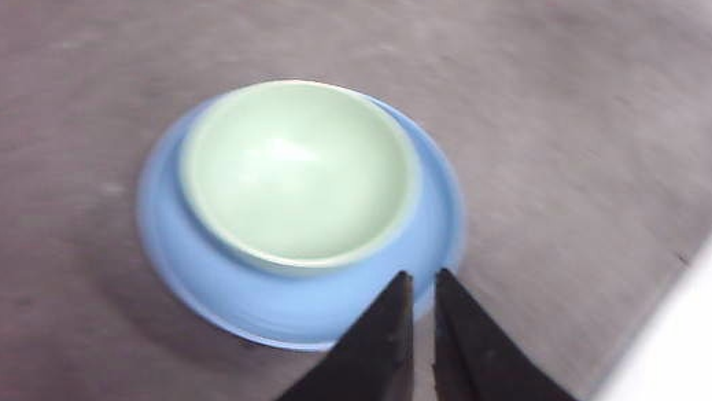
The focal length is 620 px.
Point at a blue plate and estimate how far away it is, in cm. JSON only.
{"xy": [272, 309], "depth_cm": 37.0}
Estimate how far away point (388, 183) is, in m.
0.417
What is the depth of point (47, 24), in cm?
47.5
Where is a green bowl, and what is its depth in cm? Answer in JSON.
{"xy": [299, 172], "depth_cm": 43.1}
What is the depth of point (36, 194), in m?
0.387
